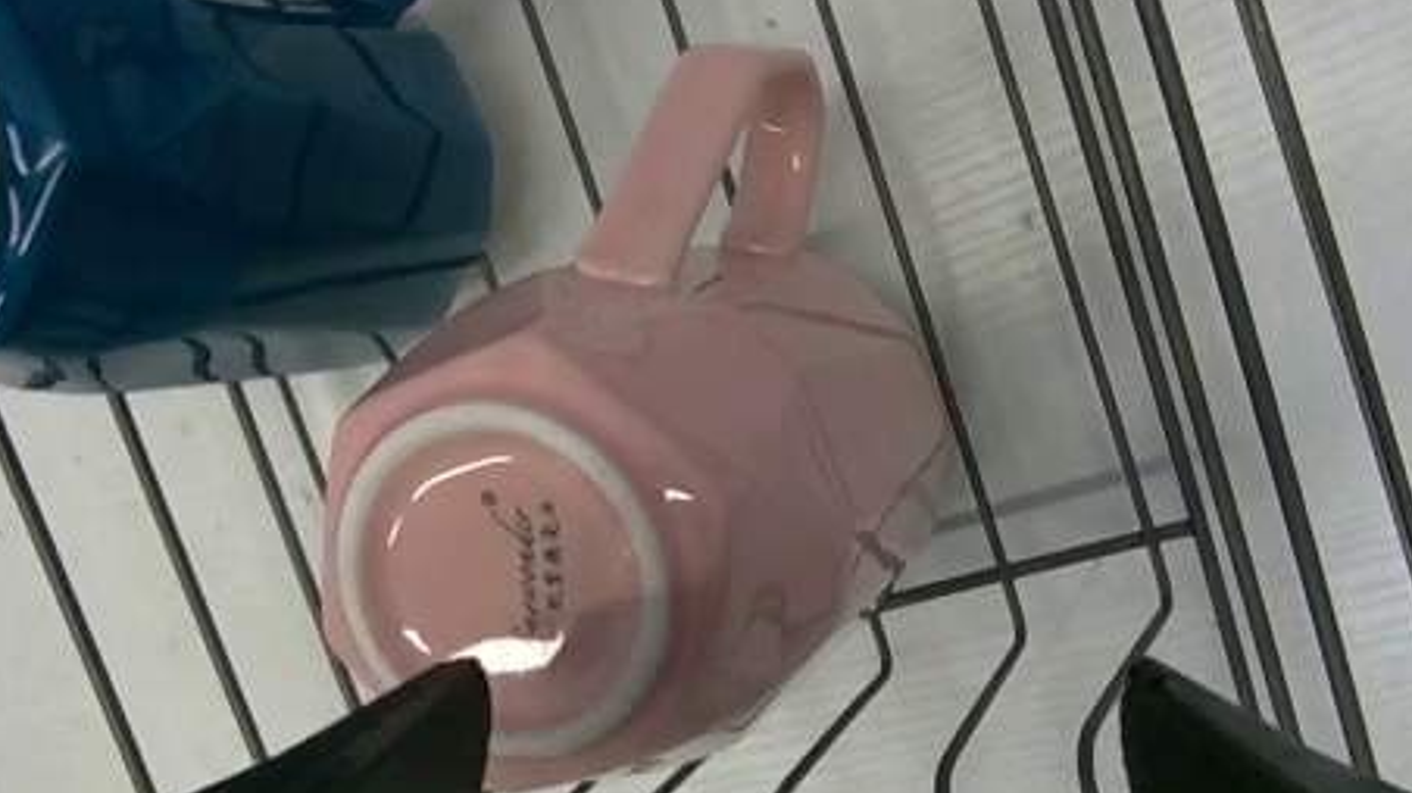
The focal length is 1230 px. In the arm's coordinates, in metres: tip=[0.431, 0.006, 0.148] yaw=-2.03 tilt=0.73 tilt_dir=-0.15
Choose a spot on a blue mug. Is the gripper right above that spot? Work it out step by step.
Blue mug: at (104, 151)
Spot straight below the gripper: (856, 582)
Offset right in the picture ≈ -0.103 m
Offset up in the picture ≈ 0.063 m
Picture right, in the arm's axes = (cos(yaw), sin(yaw)) = (cos(-2.03), sin(-2.03)) = (-0.443, -0.896)
Picture up, in the arm's axes = (-sin(yaw), cos(yaw)) = (0.896, -0.443)
Move = offset right × picture right + offset up × picture up = -0.103 × (-0.443, -0.896) + 0.063 × (0.896, -0.443) = (0.102, 0.064) m
Target = tip + move = (0.431, 0.006) + (0.102, 0.064) = (0.533, 0.070) m
Distance to move = √(0.102² + 0.064²) = 0.120 m
Lined up (within 0.02 m)? 0.120 ≥ 0.02, so no
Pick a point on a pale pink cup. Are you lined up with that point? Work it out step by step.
Pale pink cup: at (651, 466)
Spot straight below the gripper: (856, 582)
Offset right in the picture ≈ -0.019 m
Offset up in the picture ≈ 0.022 m
Picture right, in the arm's axes = (cos(yaw), sin(yaw)) = (cos(-2.03), sin(-2.03)) = (-0.443, -0.896)
Picture up, in the arm's axes = (-sin(yaw), cos(yaw)) = (0.896, -0.443)
Move = offset right × picture right + offset up × picture up = -0.019 × (-0.443, -0.896) + 0.022 × (0.896, -0.443) = (0.028, 0.007) m
Target = tip + move = (0.431, 0.006) + (0.028, 0.007) = (0.459, 0.013) m
Distance to move = √(0.028² + 0.007²) = 0.029 m
Lined up (within 0.02 m)? 0.029 ≥ 0.02, so no
